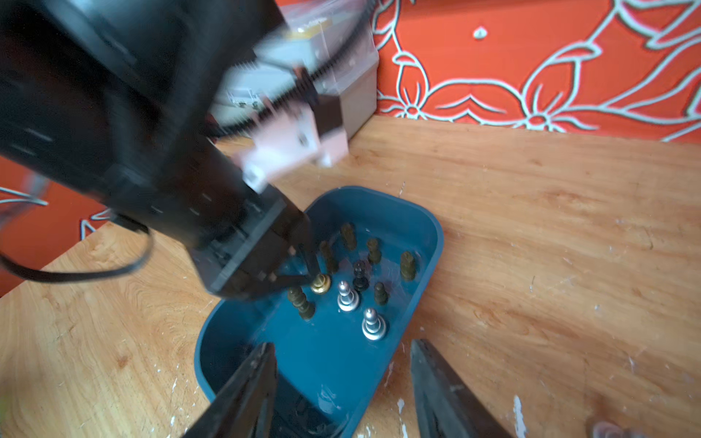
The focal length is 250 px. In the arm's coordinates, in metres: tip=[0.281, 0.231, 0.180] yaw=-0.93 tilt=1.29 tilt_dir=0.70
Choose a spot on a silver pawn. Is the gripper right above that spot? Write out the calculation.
Silver pawn: pixel (373, 321)
Where the gripper would land: (384, 431)
Error right in the picture ≈ 0.000 m
Error up in the picture ≈ 0.076 m
Picture right, in the arm's axes = (cos(yaw), sin(yaw)) = (cos(-0.93), sin(-0.93)) = (0.598, -0.802)
Picture up, in the arm's axes = (-sin(yaw), cos(yaw)) = (0.802, 0.598)
Move = error right × picture right + error up × picture up = 0.000 × (0.598, -0.802) + 0.076 × (0.802, 0.598) = (0.061, 0.045) m
Goal = tip + move = (0.281, 0.231) + (0.061, 0.045) = (0.342, 0.276) m
Distance to move = √(0.061² + 0.045²) = 0.076 m
Lined up (within 0.02 m)? 0.076 ≥ 0.02, so no
